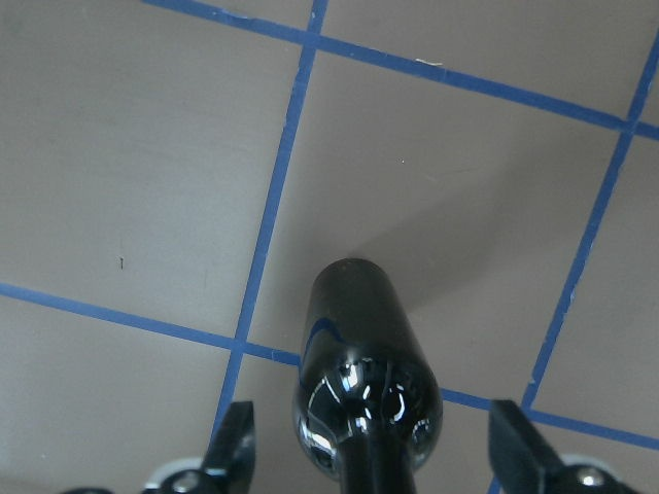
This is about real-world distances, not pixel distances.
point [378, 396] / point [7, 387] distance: 35 cm
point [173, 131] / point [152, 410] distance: 23 cm
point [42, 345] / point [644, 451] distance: 51 cm
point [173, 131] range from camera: 35 cm
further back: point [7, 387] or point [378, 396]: Point [7, 387]
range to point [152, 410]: 39 cm
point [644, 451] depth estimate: 40 cm
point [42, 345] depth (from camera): 38 cm
